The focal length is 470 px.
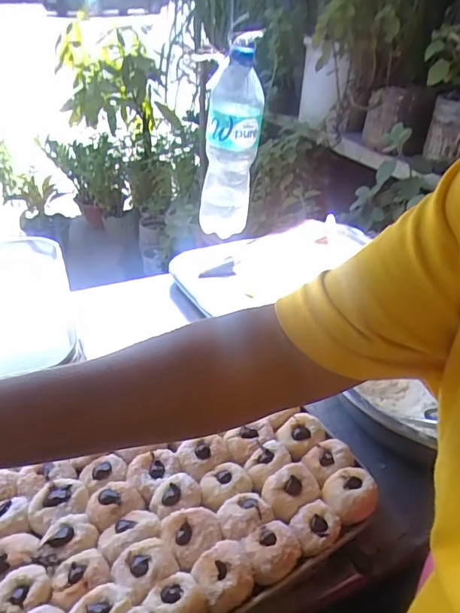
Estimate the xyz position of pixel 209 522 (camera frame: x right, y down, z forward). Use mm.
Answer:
(-18, 186, 409)

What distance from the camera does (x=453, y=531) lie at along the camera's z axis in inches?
10.54

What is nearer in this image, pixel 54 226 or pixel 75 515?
pixel 75 515

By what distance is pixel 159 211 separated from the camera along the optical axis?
8.854 feet

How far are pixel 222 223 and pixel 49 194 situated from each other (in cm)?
191.0

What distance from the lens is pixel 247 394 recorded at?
30.2cm

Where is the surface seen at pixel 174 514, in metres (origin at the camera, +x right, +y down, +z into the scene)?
(-0.048, 0.181, 0.412)

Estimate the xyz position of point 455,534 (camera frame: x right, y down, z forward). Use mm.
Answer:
(126, 128, 266)

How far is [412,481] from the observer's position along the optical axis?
1.630 feet

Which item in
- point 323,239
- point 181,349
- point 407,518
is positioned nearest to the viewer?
point 181,349

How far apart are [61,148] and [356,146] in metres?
1.69

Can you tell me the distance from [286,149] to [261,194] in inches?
8.22

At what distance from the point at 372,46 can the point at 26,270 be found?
1232mm

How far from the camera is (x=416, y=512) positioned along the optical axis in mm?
470

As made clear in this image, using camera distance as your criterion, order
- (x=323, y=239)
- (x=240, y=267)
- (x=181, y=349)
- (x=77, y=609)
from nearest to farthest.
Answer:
(x=181, y=349), (x=77, y=609), (x=240, y=267), (x=323, y=239)

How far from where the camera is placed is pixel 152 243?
2.54m

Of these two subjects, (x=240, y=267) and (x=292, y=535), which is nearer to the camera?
(x=292, y=535)

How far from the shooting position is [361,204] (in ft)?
5.20

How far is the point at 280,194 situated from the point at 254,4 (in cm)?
115.8

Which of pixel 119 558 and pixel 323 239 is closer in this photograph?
pixel 119 558

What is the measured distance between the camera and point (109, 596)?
35.6cm

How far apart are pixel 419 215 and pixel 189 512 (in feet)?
1.00

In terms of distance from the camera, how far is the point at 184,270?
0.81 metres
